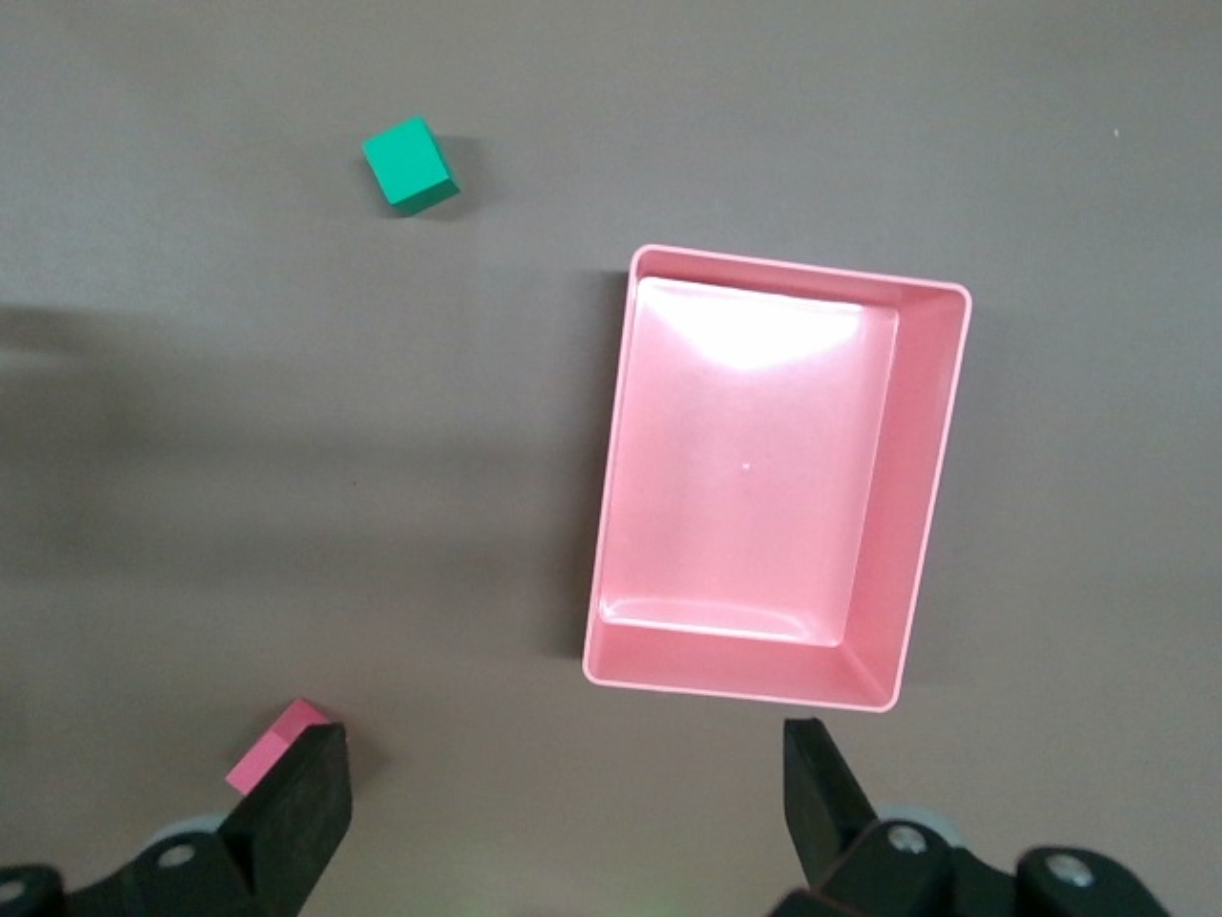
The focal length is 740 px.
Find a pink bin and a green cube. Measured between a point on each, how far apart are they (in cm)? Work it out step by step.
Pink bin: at (787, 390), depth ≈ 61.9 cm
Green cube: at (405, 157), depth ≈ 53.9 cm
Difference in the image plane ≈ 34.0 cm
Depth difference = 61.9 − 53.9 = 8.0 cm
Total distance = √(difference in the image plane² + depth difference²) = √(34.0² + 8.0²) = 34.9 cm
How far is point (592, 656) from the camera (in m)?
0.562
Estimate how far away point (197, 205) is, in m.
0.588
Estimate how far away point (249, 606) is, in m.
0.640
